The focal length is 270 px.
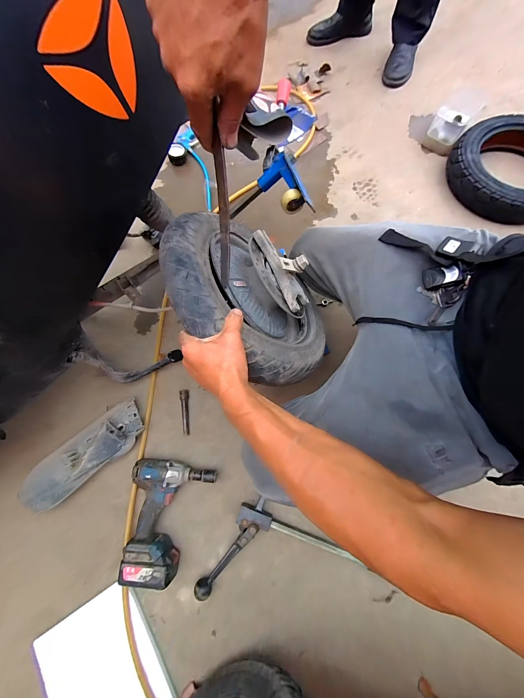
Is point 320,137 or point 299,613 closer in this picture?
point 299,613

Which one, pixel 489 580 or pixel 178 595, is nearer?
pixel 489 580

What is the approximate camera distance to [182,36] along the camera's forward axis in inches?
7.82

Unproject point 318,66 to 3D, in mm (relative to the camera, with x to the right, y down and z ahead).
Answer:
(242, -1220, 1119)

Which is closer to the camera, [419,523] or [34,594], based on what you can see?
[419,523]

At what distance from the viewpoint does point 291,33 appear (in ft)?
3.904

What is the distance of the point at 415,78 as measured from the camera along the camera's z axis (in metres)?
1.050

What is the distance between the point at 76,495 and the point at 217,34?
0.915m

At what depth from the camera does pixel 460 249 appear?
1.475 feet

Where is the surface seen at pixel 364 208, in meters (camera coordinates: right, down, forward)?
(0.357, -0.488, 0.913)

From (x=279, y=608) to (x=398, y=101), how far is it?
5.571ft

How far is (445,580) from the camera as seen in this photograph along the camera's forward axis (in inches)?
7.67

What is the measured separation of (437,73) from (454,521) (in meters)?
1.620

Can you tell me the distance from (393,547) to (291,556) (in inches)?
21.82

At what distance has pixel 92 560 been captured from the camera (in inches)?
25.42

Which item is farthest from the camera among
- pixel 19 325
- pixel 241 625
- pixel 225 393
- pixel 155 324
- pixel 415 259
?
pixel 155 324

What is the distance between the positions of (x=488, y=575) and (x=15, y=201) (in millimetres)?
545

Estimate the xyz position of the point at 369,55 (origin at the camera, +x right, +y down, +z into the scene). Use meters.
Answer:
(0.460, -1.262, 1.117)

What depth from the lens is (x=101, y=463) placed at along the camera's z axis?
2.309 feet

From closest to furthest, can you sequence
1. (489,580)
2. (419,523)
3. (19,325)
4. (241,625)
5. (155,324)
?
(489,580) < (419,523) < (19,325) < (241,625) < (155,324)

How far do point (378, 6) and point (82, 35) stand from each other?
1.795 metres

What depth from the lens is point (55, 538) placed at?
0.666m

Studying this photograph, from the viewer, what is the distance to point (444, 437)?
383 millimetres
